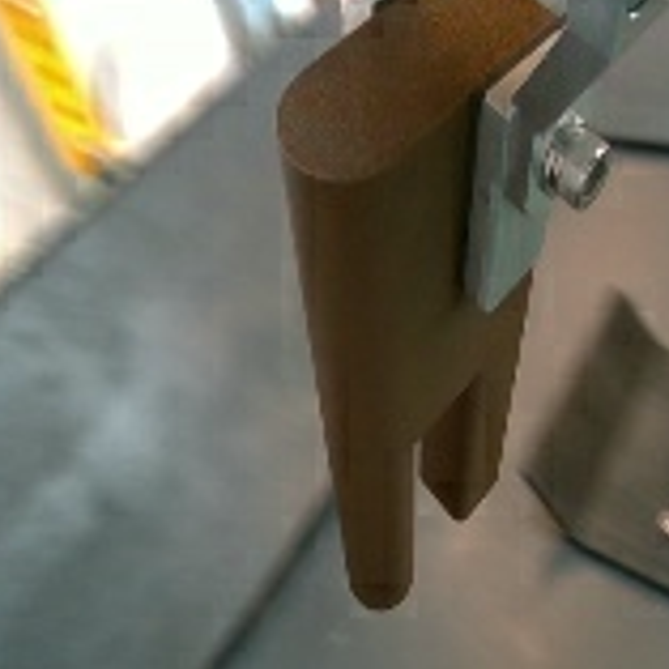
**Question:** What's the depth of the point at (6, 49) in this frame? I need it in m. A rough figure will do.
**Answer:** 0.50 meters

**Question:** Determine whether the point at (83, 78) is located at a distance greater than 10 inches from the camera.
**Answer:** yes

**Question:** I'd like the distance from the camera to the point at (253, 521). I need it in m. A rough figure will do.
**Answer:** 0.40 meters

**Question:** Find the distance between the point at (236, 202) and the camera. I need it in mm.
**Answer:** 459 millimeters

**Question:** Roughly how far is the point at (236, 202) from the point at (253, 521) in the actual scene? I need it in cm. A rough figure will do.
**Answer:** 16 centimeters

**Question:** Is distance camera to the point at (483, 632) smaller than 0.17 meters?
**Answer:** no

